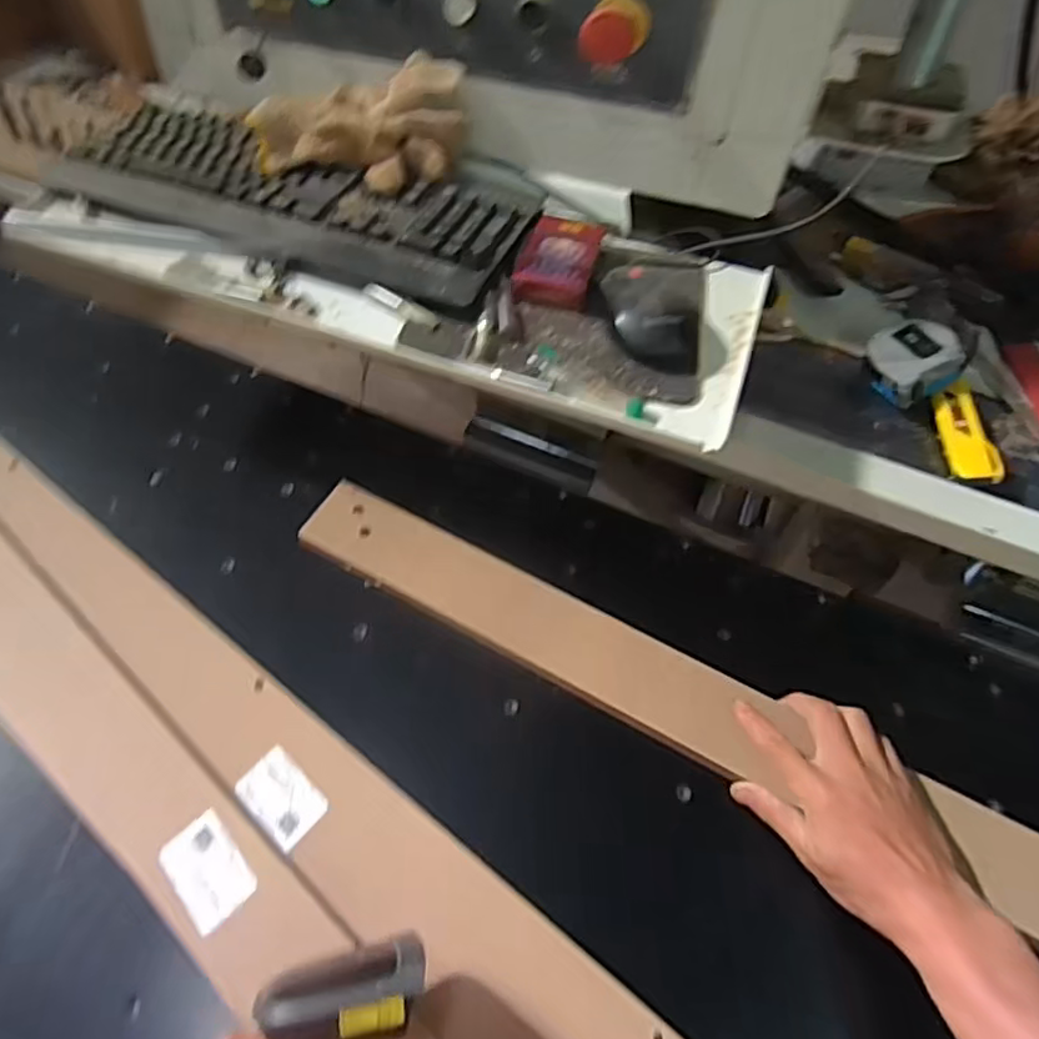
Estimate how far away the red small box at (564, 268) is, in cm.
58.8
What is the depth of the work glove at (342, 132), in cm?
63.9
